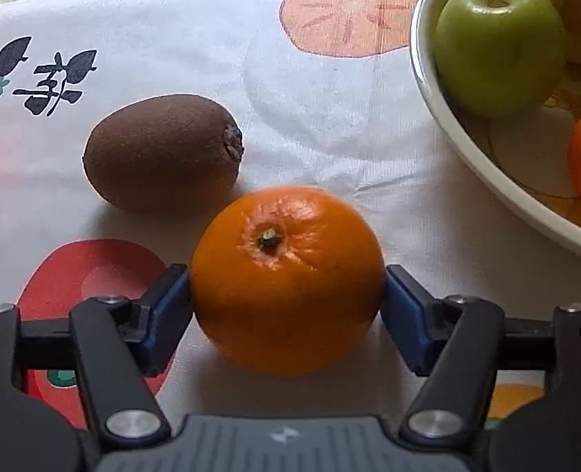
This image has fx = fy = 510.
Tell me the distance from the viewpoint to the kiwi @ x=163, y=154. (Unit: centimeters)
About 18.2 centimeters.
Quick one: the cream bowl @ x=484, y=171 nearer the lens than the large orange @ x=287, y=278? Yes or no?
no
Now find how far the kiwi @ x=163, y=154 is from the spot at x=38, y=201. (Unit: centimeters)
My estimate is 8.2 centimeters.
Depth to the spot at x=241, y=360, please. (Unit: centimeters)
Maybe 13.4 centimeters.
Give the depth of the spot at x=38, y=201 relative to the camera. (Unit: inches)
8.6 inches from the camera.
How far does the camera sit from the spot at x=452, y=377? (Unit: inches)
2.9 inches.
